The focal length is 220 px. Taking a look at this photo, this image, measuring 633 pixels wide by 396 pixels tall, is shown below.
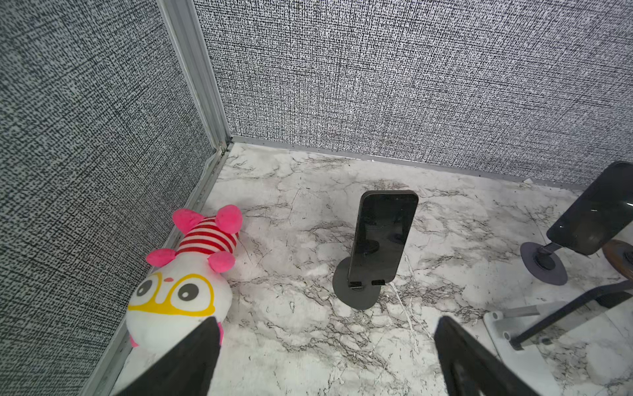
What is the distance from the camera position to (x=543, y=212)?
517 mm

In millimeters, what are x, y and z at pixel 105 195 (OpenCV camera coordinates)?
(-319, -10, 319)

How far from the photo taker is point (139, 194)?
14.84 inches

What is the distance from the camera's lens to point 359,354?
1.070ft

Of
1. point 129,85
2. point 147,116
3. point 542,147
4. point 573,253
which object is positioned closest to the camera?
point 129,85

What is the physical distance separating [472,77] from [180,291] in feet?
2.02

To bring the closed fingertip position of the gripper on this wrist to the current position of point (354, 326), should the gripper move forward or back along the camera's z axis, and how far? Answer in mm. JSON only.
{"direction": "forward", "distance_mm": 252}

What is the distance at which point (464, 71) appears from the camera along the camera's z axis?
444 mm

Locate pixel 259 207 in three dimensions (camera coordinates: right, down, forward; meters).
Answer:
(-0.136, 0.009, 0.453)

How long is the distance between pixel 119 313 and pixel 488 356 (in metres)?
0.50

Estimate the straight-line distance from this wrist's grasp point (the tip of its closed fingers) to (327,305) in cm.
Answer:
28.6

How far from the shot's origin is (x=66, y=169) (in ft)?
0.88

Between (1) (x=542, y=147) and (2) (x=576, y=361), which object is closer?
(2) (x=576, y=361)

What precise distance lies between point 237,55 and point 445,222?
0.55 m

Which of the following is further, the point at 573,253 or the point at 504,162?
the point at 504,162

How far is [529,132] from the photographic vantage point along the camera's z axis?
522 millimetres

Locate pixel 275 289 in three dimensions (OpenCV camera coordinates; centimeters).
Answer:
(-8.3, 13.4, 36.7)

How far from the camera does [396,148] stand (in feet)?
1.93

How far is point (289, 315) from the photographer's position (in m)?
0.35

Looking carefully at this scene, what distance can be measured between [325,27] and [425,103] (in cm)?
26.0

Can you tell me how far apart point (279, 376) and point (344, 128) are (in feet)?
1.60

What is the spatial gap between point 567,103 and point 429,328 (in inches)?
20.96

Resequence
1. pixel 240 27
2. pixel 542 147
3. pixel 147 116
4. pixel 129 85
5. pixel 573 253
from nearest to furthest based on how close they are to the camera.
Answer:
pixel 129 85, pixel 147 116, pixel 240 27, pixel 573 253, pixel 542 147

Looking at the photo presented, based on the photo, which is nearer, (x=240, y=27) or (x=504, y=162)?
(x=240, y=27)

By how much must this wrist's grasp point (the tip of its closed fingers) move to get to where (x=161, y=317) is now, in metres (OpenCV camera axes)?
(-0.194, 0.075, 0.165)

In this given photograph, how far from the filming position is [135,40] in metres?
0.34

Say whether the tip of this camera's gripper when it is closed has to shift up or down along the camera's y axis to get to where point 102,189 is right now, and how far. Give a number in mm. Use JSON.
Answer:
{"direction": "up", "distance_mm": 69}
